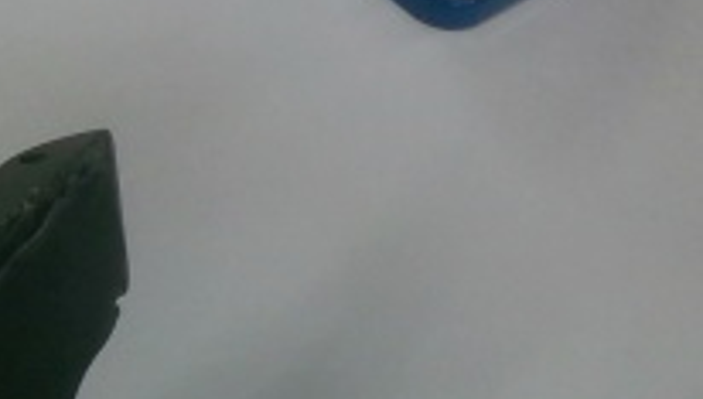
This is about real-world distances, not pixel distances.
Query: Distance of the point at (605,352) relative to the point at (35,284)?
Result: Straight-line distance, the point at (35,284) to the point at (605,352): 13.7cm.
Query: Distance from camera to the point at (605,352): does it exceed 30cm? Yes or no?
Result: no
Query: Can you estimate how far the point at (691,148) is from the point at (145,83)?
Result: Straight-line distance, the point at (145,83) to the point at (691,148): 15.9cm.
Query: Guess how far the point at (472,213) is from the lens.
Result: From where the picture was taken, the point at (472,213) is about 19.2cm away.
Query: From the camera's point of view, is the point at (691,148) or the point at (35,284) farther away?
Result: In this photo, of the point at (35,284) and the point at (691,148), the more distant one is the point at (691,148).
